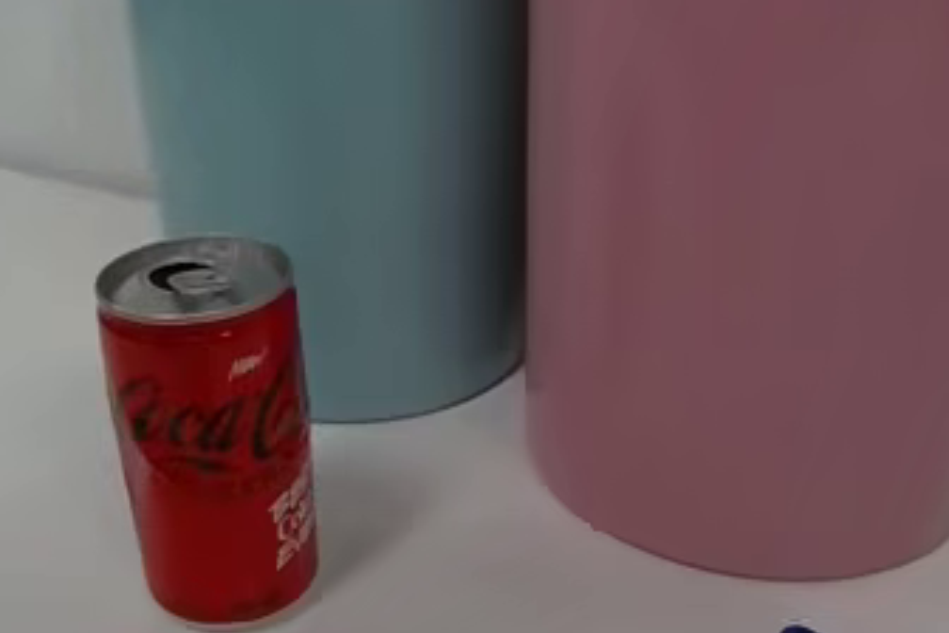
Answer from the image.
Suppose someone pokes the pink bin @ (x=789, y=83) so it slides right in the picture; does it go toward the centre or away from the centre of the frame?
away from the centre

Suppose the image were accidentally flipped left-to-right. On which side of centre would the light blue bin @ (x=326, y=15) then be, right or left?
right

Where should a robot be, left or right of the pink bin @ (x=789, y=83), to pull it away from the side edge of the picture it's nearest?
left

